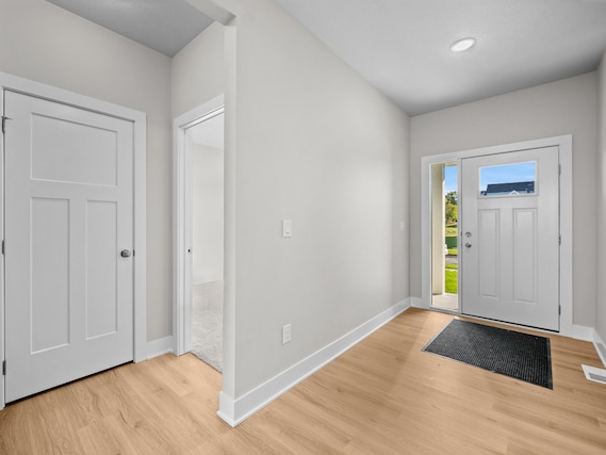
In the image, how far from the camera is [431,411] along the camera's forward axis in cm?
179

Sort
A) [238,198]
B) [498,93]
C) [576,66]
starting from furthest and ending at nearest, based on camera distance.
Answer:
1. [498,93]
2. [576,66]
3. [238,198]

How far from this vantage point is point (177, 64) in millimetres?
2564

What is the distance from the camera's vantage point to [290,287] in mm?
2056

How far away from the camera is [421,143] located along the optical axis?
3948mm

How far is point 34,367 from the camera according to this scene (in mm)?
1844

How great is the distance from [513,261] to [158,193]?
3.90 metres

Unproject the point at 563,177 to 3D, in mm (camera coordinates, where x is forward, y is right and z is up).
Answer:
(3025, 2695, 519)

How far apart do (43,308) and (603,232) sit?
452 cm

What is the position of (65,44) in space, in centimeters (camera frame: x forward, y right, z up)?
(198, -173, 133)

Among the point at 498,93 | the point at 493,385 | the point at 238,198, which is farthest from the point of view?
the point at 498,93

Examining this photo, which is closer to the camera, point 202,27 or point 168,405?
point 168,405

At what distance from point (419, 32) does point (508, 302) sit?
3.02 m

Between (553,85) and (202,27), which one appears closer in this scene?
(202,27)

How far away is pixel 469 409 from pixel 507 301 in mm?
2056

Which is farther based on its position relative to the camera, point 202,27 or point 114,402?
point 202,27

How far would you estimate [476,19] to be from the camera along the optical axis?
211cm

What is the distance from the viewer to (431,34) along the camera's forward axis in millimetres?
2273

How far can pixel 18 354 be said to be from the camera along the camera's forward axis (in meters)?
1.78

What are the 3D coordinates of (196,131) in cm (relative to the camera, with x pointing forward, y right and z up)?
(468, -180, 162)

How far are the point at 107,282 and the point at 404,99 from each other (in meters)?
3.67

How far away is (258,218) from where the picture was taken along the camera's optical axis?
5.96 feet

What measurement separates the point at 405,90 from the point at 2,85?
347 centimetres
